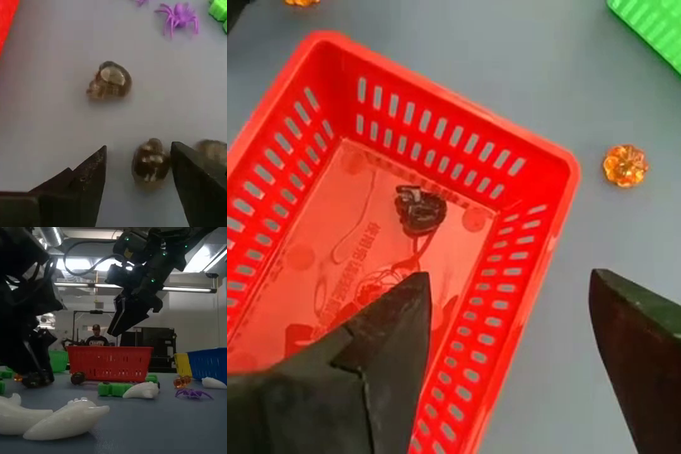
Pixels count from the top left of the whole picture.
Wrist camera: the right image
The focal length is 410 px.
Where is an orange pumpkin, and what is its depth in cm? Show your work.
Location: (624, 164)
Opposite edges: (604, 157), (645, 173)
Size in the image = √((645 − 604)² + (173 − 157)²) = 44 px
Actual size ≈ 2.4 cm
Distance = focal length × actual size / size in the image = 410 × 2.4 / 44 = 22.4 cm
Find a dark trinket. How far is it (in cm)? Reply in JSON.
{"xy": [419, 207], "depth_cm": 18.9}
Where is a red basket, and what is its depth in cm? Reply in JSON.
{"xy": [321, 240], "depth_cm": 18.5}
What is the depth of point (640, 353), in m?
0.080
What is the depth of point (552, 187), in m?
0.164
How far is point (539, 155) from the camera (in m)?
0.160
